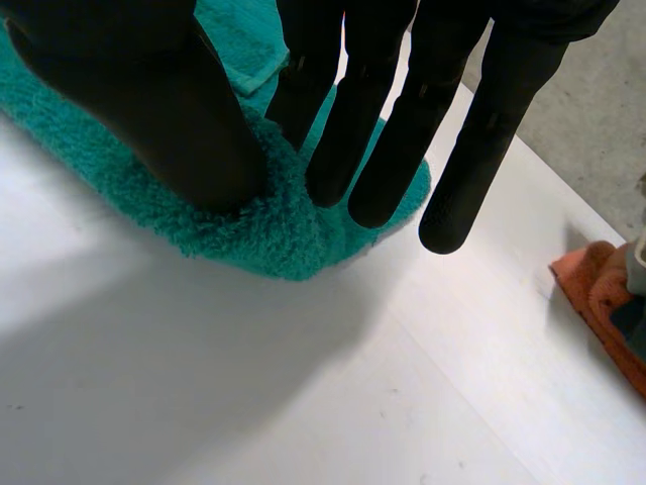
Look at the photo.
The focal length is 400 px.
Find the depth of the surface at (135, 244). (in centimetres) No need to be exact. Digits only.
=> 15
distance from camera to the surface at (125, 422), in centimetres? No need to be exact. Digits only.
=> 12
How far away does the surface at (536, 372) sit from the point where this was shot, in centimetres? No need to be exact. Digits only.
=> 23
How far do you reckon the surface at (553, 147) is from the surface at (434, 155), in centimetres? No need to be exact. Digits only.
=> 34
